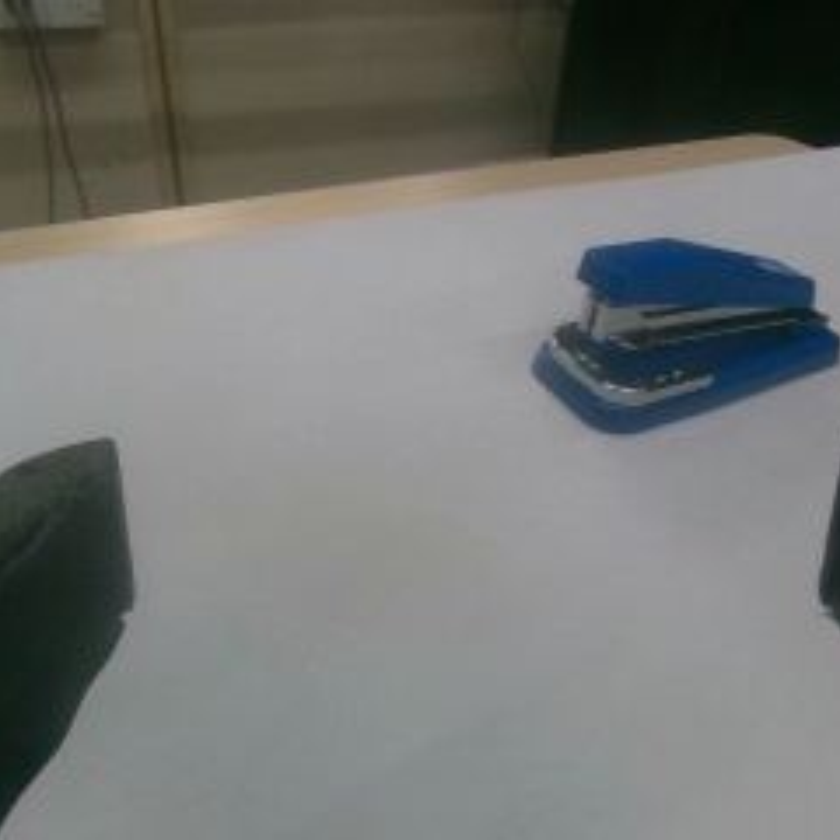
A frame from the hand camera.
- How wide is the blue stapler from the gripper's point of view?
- 6.6 cm
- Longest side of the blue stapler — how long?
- 11.7 cm
